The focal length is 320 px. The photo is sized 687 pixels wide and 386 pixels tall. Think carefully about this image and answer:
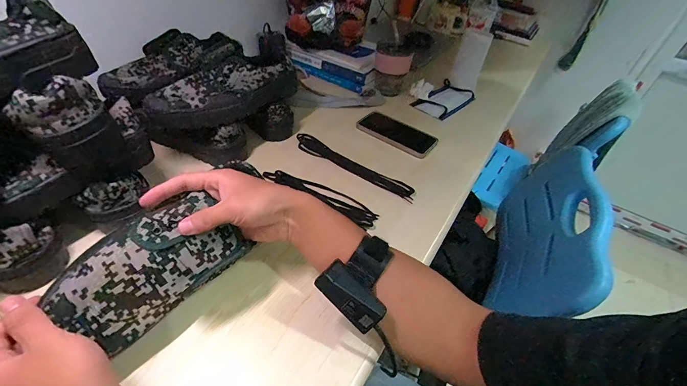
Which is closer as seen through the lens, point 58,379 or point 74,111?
point 58,379

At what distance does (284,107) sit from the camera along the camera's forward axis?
1.886ft

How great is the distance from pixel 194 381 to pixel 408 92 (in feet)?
2.352

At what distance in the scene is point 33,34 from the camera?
294mm

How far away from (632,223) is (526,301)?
1.356m

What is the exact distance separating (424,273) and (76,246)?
422 mm

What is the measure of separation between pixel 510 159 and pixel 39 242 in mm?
1237

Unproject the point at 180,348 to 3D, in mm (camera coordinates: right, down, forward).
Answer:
(-165, 158, 323)

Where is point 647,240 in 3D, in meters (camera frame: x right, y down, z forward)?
(1.347, 0.212, 1.414)

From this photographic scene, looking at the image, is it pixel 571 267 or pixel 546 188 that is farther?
pixel 546 188

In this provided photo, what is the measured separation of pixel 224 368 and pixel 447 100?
0.810 meters

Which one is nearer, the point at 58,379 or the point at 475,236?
the point at 58,379

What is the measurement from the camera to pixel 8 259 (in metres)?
0.315

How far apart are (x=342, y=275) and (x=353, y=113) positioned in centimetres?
46.9

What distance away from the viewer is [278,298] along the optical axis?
372 millimetres

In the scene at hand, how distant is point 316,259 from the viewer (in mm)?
352

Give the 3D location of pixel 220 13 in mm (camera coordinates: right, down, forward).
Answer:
(-294, -430, 762)

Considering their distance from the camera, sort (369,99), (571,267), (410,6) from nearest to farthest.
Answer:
1. (571,267)
2. (369,99)
3. (410,6)

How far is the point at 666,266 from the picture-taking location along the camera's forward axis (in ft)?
4.625

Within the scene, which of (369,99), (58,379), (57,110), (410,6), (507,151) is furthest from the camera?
(410,6)

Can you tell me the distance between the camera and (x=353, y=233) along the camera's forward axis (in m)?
0.352

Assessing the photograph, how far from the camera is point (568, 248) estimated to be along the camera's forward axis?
50.2 centimetres

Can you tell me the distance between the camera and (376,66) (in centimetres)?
78.5
